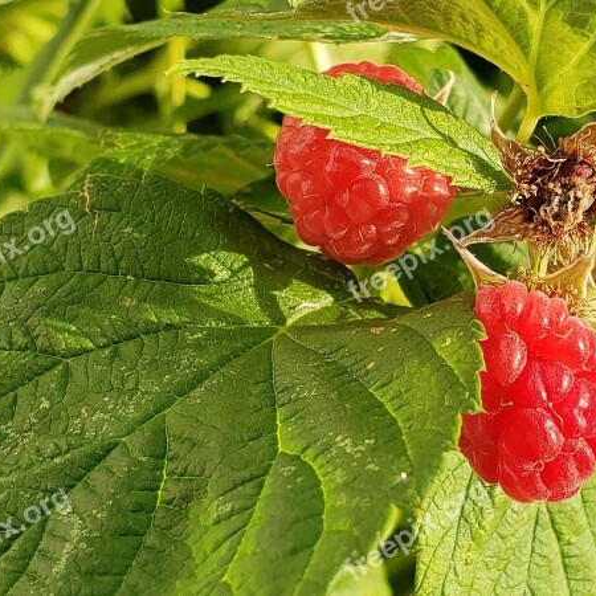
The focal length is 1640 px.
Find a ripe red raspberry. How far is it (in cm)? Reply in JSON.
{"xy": [542, 399], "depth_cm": 15.5}
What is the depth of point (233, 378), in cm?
16.3
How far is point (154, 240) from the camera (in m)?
0.172
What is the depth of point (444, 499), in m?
0.170
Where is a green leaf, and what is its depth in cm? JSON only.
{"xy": [190, 27], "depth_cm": 17.4}
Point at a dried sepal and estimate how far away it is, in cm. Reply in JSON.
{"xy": [562, 194], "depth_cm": 16.3}
